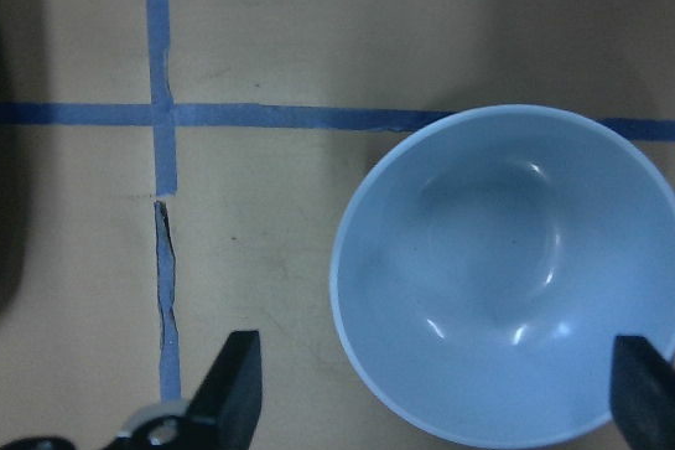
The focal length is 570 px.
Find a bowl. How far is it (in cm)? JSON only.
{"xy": [514, 237], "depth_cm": 25.8}
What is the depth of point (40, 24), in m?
0.25
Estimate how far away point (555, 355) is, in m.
0.25
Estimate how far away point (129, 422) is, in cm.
27.3
